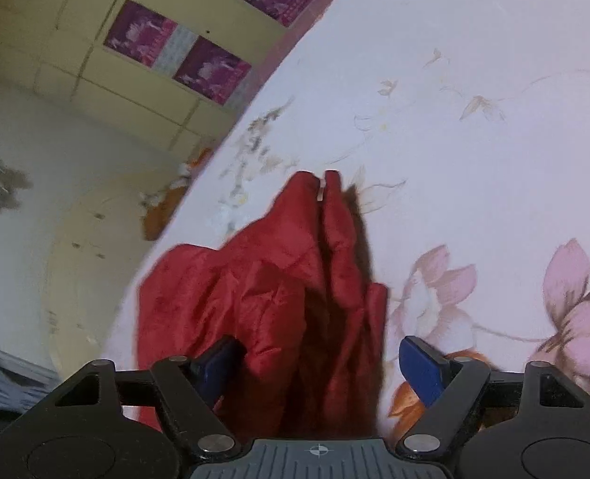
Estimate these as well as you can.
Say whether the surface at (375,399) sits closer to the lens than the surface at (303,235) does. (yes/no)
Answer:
Yes
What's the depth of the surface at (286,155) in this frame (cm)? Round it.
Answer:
35
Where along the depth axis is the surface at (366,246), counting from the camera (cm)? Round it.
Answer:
18
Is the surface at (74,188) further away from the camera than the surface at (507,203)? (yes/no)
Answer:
Yes
